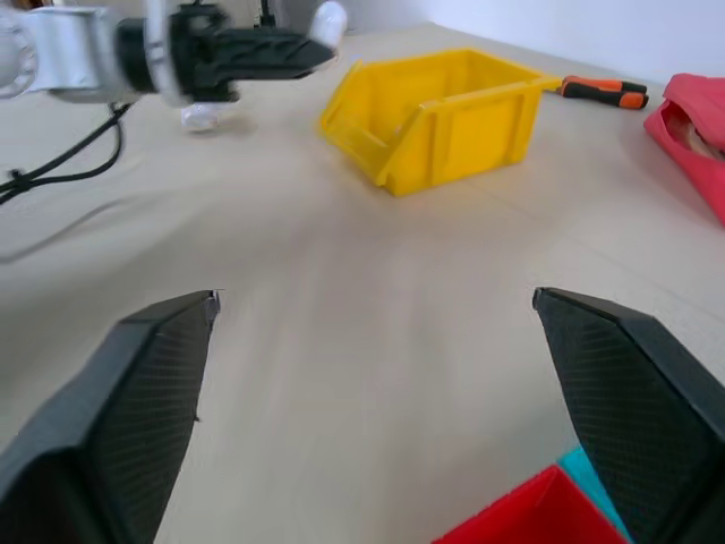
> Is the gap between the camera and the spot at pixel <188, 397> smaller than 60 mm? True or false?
False
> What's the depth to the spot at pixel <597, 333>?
77 mm
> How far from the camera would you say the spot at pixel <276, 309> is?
281 mm
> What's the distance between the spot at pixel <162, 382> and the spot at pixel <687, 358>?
80 mm
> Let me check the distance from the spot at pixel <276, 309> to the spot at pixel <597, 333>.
224 mm
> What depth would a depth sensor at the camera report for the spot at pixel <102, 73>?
290 mm
